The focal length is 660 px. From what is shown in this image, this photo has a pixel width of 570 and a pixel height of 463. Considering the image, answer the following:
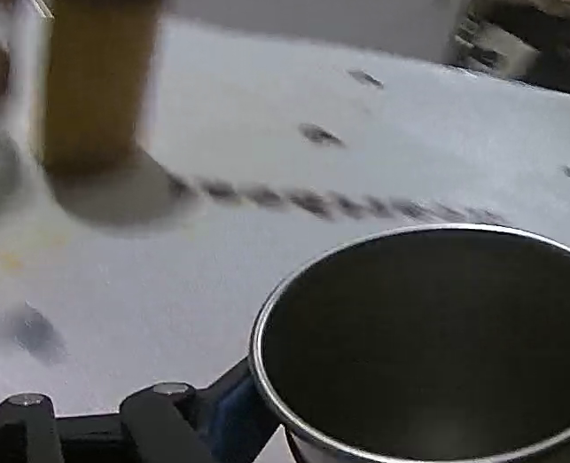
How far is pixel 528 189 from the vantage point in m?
0.474

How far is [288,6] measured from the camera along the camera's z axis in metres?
1.238

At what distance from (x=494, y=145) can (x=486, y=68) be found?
2.835 ft

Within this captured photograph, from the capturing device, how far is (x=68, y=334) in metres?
0.258

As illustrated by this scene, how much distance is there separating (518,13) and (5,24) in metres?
1.192

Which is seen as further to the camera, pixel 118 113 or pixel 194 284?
pixel 118 113

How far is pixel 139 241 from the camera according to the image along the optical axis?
324 millimetres

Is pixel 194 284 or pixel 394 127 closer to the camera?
pixel 194 284

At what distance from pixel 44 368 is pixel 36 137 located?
0.173m

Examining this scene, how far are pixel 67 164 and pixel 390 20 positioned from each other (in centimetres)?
104.7

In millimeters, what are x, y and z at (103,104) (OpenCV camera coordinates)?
(-101, -67, 348)

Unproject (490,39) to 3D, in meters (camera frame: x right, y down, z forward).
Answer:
(0.421, -0.405, 1.302)

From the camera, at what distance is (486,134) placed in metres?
0.561

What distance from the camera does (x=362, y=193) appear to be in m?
0.415

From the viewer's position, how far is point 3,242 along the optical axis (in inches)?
11.78

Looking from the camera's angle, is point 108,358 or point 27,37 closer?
point 108,358

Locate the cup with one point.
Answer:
(447, 376)

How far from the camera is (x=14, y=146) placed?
0.377m
